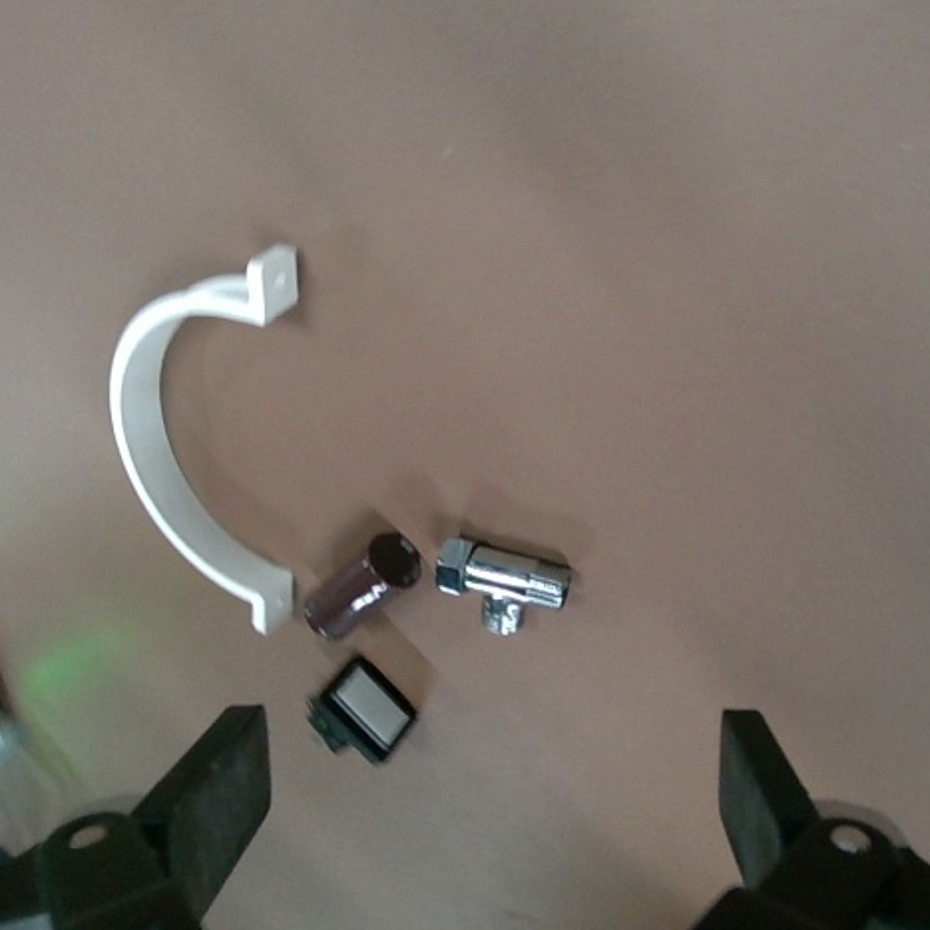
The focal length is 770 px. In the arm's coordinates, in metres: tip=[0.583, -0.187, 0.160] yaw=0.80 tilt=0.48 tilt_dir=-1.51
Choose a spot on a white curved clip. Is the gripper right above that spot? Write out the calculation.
White curved clip: at (168, 453)
Going straight down, the gripper lands at: (653, 447)
Gap right in the picture ~ -0.253 m
Gap up in the picture ~ -0.035 m
Picture right, in the arm's axes = (cos(yaw), sin(yaw)) = (cos(0.80), sin(0.80)) = (0.697, 0.717)
Picture up, in the arm's axes = (-sin(yaw), cos(yaw)) = (-0.717, 0.697)
Move = gap right * picture right + gap up * picture up = -0.253 * (0.697, 0.717) + (-0.035) * (-0.717, 0.697) = (-0.151, -0.206) m
Target = tip + move = (0.583, -0.187) + (-0.151, -0.206) = (0.432, -0.393) m
Length of the move = sqrt((-0.151)**2 + (-0.206)**2) = 0.255 m
Lined up (within 0.02 m)? 0.255 >= 0.02, so no
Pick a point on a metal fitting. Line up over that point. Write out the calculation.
Metal fitting: at (504, 576)
Going straight down, the gripper lands at: (653, 447)
Gap right in the picture ~ -0.059 m
Gap up in the picture ~ -0.063 m
Picture right, in the arm's axes = (cos(yaw), sin(yaw)) = (cos(0.80), sin(0.80)) = (0.697, 0.717)
Picture up, in the arm's axes = (-sin(yaw), cos(yaw)) = (-0.717, 0.697)
Move = gap right * picture right + gap up * picture up = -0.059 * (0.697, 0.717) + (-0.063) * (-0.717, 0.697) = (0.004, -0.086) m
Target = tip + move = (0.583, -0.187) + (0.004, -0.086) = (0.587, -0.273) m
Length of the move = sqrt(0.004**2 + (-0.086)**2) = 0.086 m
Lined up to begin with (within 0.02 m)? 0.086 >= 0.02, so no
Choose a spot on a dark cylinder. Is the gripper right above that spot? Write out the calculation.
Dark cylinder: at (359, 582)
Going straight down, the gripper lands at: (653, 447)
Gap right in the picture ~ -0.131 m
Gap up in the picture ~ -0.077 m
Picture right, in the arm's axes = (cos(yaw), sin(yaw)) = (cos(0.80), sin(0.80)) = (0.697, 0.717)
Picture up, in the arm's axes = (-sin(yaw), cos(yaw)) = (-0.717, 0.697)
Move = gap right * picture right + gap up * picture up = -0.131 * (0.697, 0.717) + (-0.077) * (-0.717, 0.697) = (-0.036, -0.148) m
Target = tip + move = (0.583, -0.187) + (-0.036, -0.148) = (0.547, -0.335) m
Length of the move = sqrt((-0.036)**2 + (-0.148)**2) = 0.152 m
Lined up (within 0.02 m)? 0.152 >= 0.02, so no
